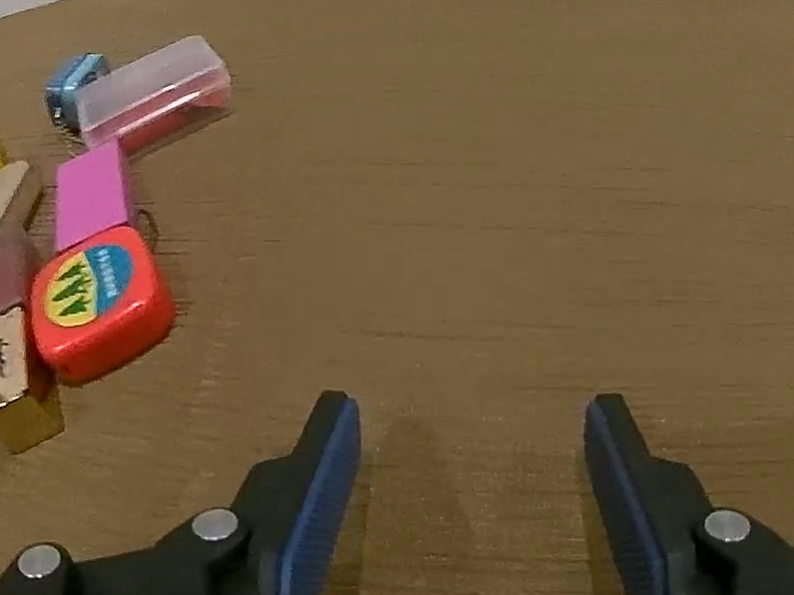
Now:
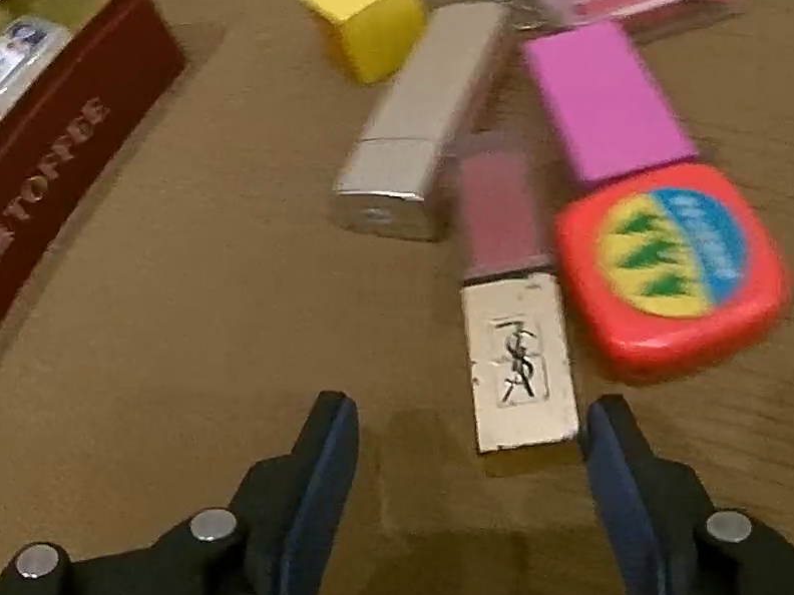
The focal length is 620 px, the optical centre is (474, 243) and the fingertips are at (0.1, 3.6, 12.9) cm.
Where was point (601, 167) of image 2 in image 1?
[66, 242]
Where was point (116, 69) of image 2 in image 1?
out of view
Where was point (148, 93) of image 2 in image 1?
out of view
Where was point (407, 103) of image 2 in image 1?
out of view
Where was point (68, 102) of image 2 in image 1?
out of view
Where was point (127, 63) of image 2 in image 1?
out of view
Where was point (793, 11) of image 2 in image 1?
[273, 99]
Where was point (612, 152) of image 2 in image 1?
[76, 230]
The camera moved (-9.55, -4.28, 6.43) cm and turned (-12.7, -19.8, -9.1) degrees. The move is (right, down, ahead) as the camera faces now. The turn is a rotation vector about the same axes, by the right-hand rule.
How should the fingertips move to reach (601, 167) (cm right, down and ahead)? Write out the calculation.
Same point in image 1: (66, 242)
Lens distortion: too large to triangulate
Depth ≈ 13.8 cm
Right of the camera = (x - centre x) · depth / focal length = (601 - 474) · 13.8 / 620 = 2.8 cm
Down from the camera = (y - centre y) · depth / focal length = (167 - 243) · 13.8 / 620 = -1.7 cm
From the fingertips = (right, down, depth) - fingertips = (2.8, -1.7, 13.8) - (0.1, 3.6, 12.9) = (2.7, -5.3, 0.9) cm
Between the fingers? no
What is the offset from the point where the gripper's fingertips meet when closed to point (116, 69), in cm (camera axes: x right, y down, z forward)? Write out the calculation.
Same point in image 1: out of view, so can't triangulate
Depth ≈ 20.8 cm
Right of the camera ≈ -14.1 cm
Down from the camera ≈ -6.9 cm
From the fingertips = (right, down, depth) - fingertips = (-14.1, -6.9, 20.8) - (0.1, 3.6, 12.9) = (-14.2, -10.5, 7.9) cm
Between the fingers? no
